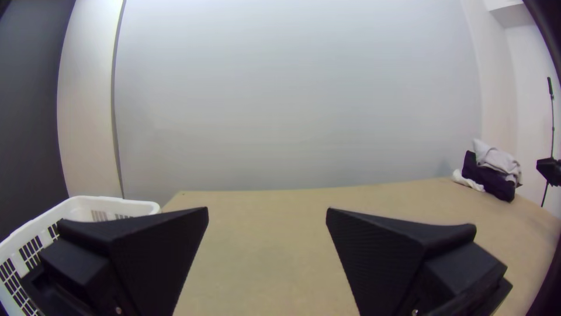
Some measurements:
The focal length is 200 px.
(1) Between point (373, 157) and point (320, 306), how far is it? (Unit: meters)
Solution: about 0.642 meters
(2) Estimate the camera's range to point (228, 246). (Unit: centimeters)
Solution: about 27.9 centimeters
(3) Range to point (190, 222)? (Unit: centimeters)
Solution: about 8.5 centimeters
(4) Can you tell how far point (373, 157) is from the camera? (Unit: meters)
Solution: about 0.683 meters
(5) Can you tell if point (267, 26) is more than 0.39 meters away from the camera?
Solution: yes
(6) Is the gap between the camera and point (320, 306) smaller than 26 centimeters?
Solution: yes
